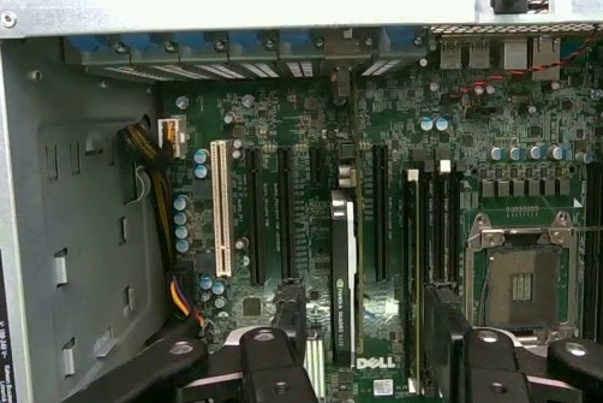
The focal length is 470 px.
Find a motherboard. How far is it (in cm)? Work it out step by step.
Pixel: (487, 215)
Edge pixels: (188, 264), (602, 208)
Size in the image = √((602 - 188)² + (264 - 208)²) = 418 px
True size ≈ 27.7 cm
Distance from the camera = focal length · true size / size in the image = 470 · 27.7 / 418 = 31.1 cm
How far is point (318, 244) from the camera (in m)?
0.313
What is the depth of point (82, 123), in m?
0.209
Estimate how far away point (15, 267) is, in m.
0.162
